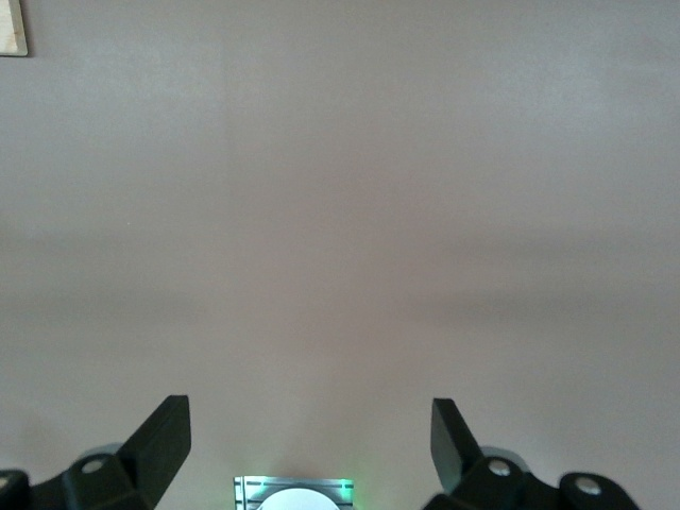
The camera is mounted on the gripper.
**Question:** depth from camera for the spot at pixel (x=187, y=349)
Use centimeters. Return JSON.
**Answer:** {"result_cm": 60.5}

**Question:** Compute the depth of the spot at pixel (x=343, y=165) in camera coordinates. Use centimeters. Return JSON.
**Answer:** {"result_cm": 52.7}

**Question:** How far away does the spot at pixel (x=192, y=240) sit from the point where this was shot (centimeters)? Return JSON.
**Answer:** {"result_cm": 55.8}

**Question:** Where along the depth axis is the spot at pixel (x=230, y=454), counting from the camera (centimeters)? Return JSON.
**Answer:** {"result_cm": 65.7}

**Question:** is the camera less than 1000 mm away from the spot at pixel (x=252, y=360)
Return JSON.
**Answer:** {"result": true}

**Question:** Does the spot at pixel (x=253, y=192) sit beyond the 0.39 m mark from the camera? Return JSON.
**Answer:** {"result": true}

